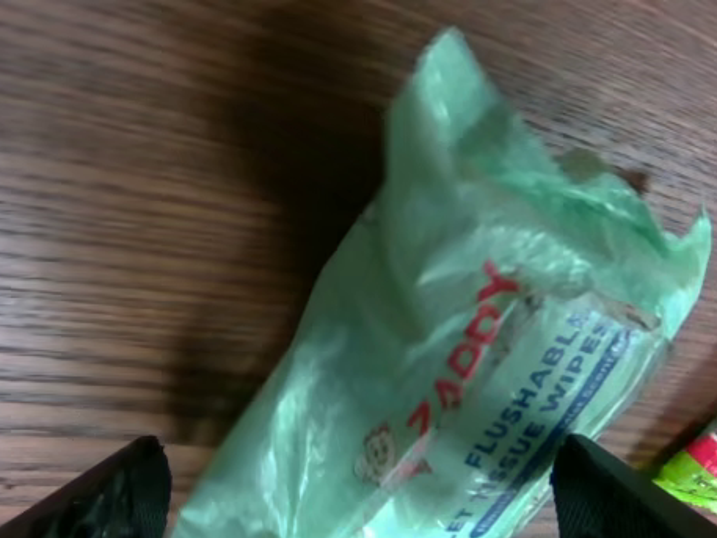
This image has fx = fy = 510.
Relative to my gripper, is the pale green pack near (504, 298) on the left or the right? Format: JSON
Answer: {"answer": "right"}
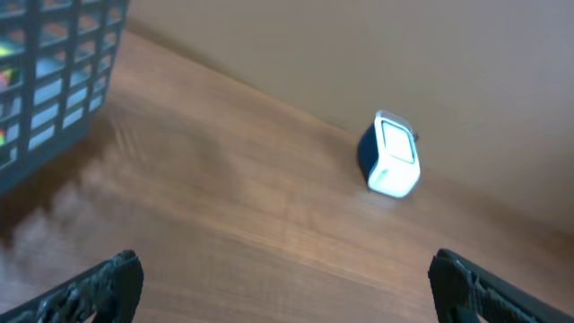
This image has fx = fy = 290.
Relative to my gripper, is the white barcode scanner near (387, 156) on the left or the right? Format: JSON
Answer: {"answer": "right"}
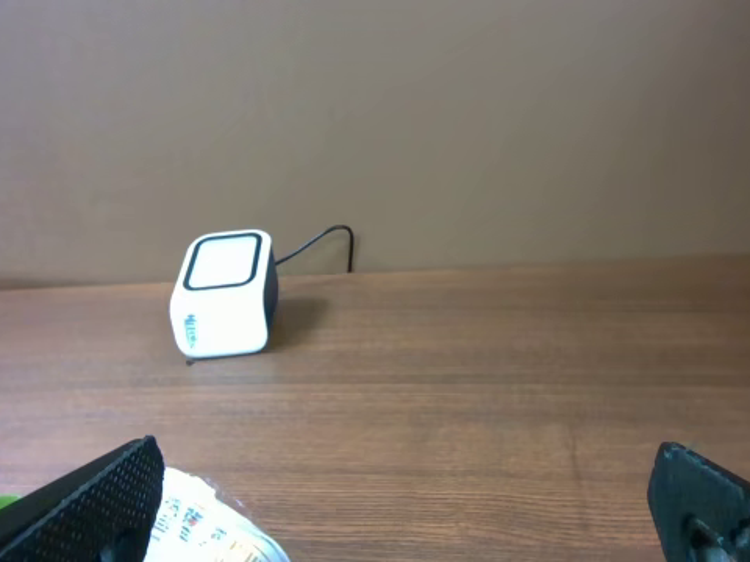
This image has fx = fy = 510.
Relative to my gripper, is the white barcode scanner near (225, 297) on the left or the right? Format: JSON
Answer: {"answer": "left"}
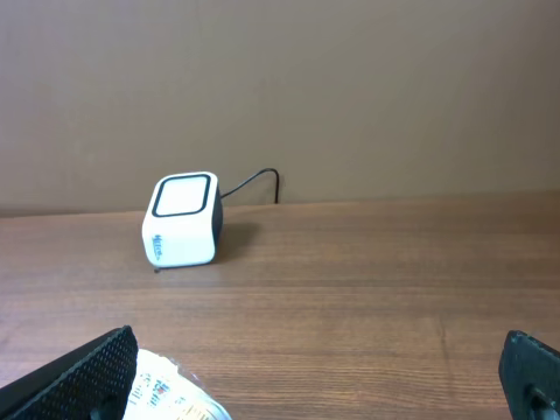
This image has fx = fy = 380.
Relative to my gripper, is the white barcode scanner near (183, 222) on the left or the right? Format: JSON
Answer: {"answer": "left"}
